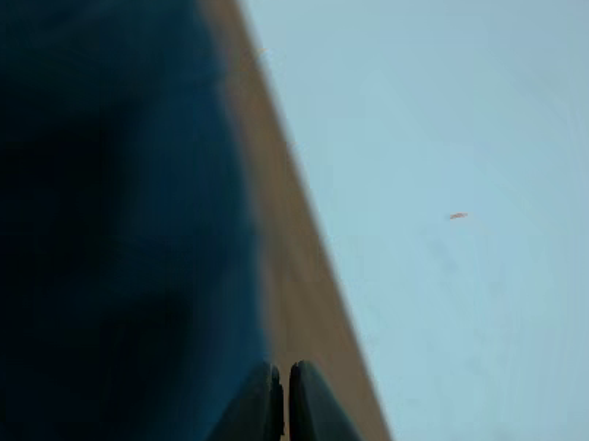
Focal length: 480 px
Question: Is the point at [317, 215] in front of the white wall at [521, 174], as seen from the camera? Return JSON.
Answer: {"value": false}

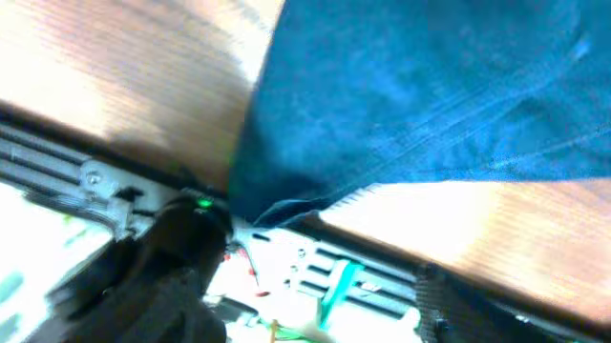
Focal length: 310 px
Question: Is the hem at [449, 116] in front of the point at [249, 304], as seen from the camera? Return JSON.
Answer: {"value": true}

